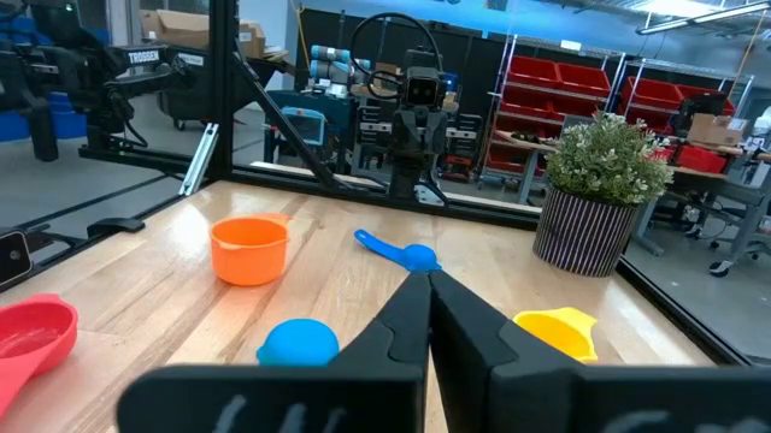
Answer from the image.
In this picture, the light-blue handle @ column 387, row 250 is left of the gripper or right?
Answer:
left
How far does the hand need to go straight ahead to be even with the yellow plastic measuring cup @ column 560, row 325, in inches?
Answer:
8.7 inches
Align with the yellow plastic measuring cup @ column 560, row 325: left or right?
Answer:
right
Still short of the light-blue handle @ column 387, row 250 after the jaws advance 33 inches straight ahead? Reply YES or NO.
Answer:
NO
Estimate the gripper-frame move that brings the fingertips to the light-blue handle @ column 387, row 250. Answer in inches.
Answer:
left: 0.4 inches; down: 7.1 inches; forward: 15.8 inches
